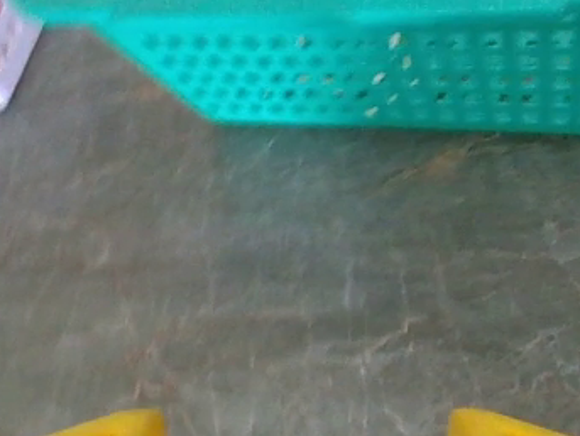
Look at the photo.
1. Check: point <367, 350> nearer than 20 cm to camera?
no
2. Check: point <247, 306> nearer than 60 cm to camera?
yes
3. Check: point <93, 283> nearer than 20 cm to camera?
no
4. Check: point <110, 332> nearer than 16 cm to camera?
no
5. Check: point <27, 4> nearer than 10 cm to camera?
no
